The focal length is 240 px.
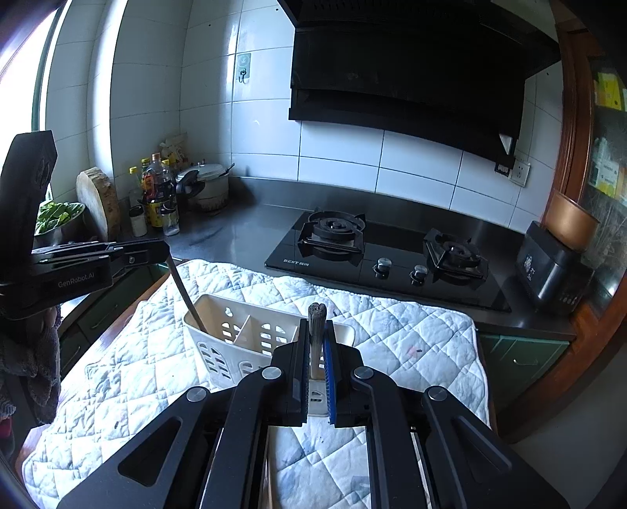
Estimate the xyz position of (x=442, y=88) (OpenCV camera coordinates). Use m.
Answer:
(0.440, -0.606, 0.561)

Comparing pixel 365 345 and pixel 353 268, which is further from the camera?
pixel 353 268

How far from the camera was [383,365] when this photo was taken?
37.6 cm

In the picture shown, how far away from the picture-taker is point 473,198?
80.8cm

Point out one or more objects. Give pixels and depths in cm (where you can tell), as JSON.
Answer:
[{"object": "cutting board", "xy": [98, 204]}, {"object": "quilted white mat", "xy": [125, 376], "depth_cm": 29.1}, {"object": "white slotted utensil caddy", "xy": [239, 333]}]

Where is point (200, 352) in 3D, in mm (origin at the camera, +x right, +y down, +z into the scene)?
(-142, 108, 270)

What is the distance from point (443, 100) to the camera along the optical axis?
0.585 meters

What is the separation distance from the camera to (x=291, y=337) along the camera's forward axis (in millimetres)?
290

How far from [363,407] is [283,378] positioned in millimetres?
28

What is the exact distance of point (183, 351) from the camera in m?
0.363

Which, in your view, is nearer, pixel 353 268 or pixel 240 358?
pixel 240 358

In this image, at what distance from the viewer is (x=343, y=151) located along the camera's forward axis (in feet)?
2.836

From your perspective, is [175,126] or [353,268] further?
[175,126]

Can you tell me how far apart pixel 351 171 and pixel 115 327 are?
0.932m

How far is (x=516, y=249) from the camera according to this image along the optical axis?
2.664 ft

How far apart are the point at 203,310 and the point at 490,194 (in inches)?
42.09

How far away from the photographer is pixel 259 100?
2.670 feet

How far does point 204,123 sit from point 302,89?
51.2 centimetres
